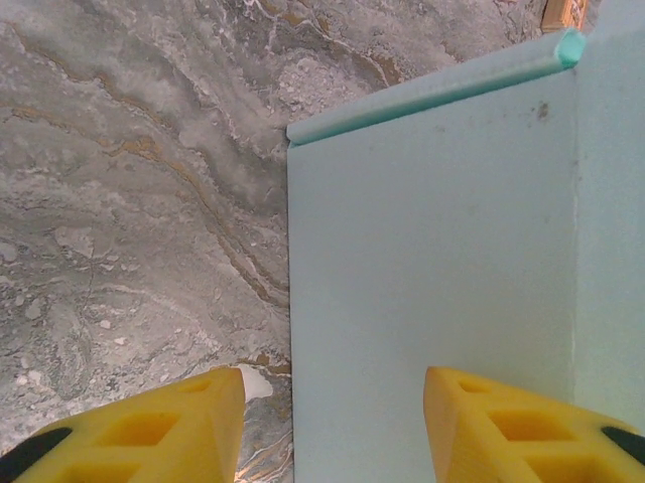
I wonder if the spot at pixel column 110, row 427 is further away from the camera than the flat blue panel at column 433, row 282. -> No.
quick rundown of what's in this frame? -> A pale blue-green, flat-faced object with a raised edge along its top side sits on a grey marble-patterned surface with brown and white veins. Yellow gripper fingers come in at the bottom, and a bit of something orange-brown shows at the top right.
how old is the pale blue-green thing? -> Can't tell its age from a photo.
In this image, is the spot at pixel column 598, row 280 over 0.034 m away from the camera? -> Yes.
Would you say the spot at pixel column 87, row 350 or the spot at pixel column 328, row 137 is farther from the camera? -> The spot at pixel column 328, row 137.
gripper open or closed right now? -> It's open, with a clear gap between the two fingers.
